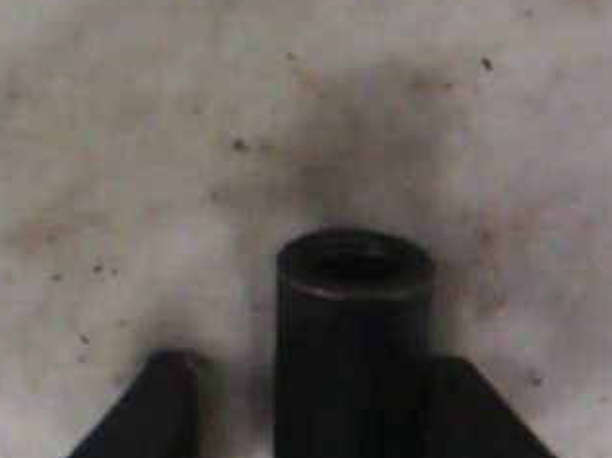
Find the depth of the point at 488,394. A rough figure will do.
4 inches.
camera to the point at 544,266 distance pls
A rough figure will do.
5 inches.
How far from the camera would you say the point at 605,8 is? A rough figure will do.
4 inches.
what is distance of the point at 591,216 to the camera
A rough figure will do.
5 inches.
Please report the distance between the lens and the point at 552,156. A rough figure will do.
4 inches.
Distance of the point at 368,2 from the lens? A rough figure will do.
4 inches.
